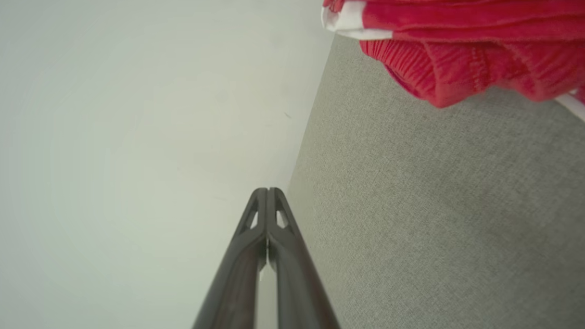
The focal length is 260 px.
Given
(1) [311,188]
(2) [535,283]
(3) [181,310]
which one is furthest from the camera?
(3) [181,310]

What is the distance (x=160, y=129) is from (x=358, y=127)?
464 millimetres

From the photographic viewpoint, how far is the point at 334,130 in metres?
0.33

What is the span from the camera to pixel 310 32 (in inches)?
19.65

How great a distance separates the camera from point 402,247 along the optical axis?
19.0cm

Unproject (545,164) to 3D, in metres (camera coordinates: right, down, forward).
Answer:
(0.114, 0.000, 0.118)

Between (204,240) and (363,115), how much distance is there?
64.0cm

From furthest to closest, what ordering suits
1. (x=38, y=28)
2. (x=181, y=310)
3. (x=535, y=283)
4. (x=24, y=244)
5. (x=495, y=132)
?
1. (x=181, y=310)
2. (x=24, y=244)
3. (x=38, y=28)
4. (x=495, y=132)
5. (x=535, y=283)

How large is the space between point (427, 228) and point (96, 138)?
2.125 ft

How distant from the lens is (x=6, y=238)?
1.902 feet

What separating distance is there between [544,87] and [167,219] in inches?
29.62

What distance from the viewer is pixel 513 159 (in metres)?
0.13

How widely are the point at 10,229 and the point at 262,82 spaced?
748mm

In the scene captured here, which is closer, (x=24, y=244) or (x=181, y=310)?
(x=24, y=244)

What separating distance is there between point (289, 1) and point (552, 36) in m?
0.47

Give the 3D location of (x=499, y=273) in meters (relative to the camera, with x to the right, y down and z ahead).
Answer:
(0.104, 0.055, 0.131)

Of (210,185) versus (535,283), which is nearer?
(535,283)

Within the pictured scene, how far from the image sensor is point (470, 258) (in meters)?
0.14

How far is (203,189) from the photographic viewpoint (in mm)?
649

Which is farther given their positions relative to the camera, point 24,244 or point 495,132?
point 24,244

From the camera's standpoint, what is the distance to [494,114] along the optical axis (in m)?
0.14

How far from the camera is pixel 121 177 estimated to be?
59.7 cm

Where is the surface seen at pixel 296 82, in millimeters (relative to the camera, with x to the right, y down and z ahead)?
(8, -173, 545)
